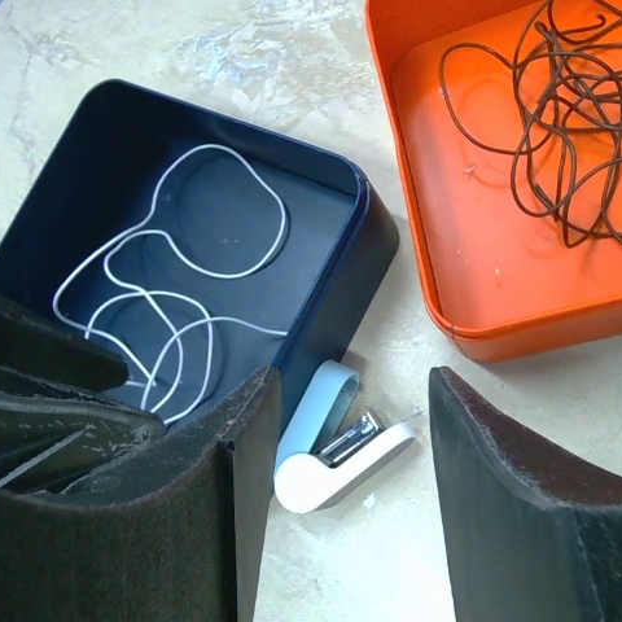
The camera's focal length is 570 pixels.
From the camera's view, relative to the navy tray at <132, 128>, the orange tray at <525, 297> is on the right.
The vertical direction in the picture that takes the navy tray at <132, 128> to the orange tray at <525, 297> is down.
